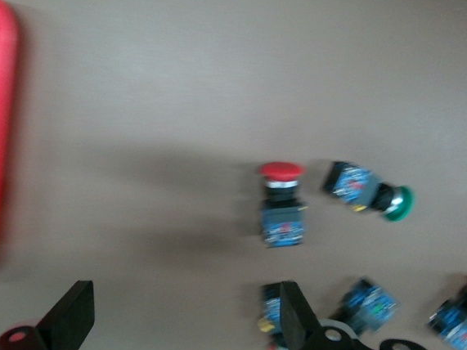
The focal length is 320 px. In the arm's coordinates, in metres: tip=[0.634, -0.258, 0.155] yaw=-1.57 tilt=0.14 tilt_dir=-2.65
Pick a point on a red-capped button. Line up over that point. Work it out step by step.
Red-capped button: at (276, 171)
Where the gripper would land: (186, 197)
Offset right in the image ≈ 0.085 m
Offset up in the image ≈ 0.029 m
Image right, in the arm's axes = (cos(yaw), sin(yaw)) = (cos(-1.57), sin(-1.57)) = (0.001, -1.000)
Image up, in the arm's axes = (-sin(yaw), cos(yaw)) = (1.000, 0.001)
Move = offset right · image right + offset up · image up = 0.085 · (0.001, -1.000) + 0.029 · (1.000, 0.001) = (0.029, -0.085) m
Target = tip + move = (0.634, -0.258) + (0.029, -0.085) = (0.663, -0.343) m
Length of the move = √(0.029² + (-0.085)²) = 0.090 m
Lined up before the move (within 0.02 m)? 0.090 ≥ 0.02, so no
